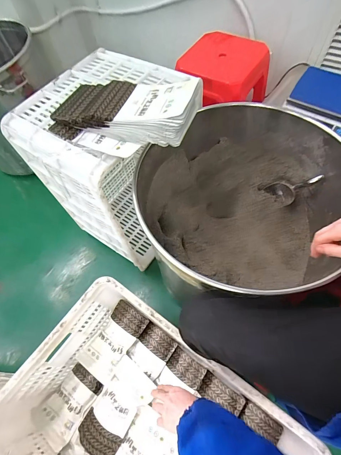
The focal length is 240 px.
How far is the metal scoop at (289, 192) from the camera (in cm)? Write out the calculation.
Edges: (258, 188), (324, 178)
Physical span ~ 19.9 cm
Apparent span = sqrt((324 - 258)**2 + (188 - 178)**2) = 67 px
Depth = focal length * physical span / apparent span = 240 * 19.9 / 67 = 71.3 cm
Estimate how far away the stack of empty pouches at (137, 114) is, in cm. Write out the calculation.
Edges: (51, 117), (196, 112)
Physical span ~ 31.9 cm
Apparent span = sqrt((196 - 51)**2 + (117 - 112)**2) = 145 px
Depth = focal length * physical span / apparent span = 240 * 31.9 / 145 = 52.8 cm
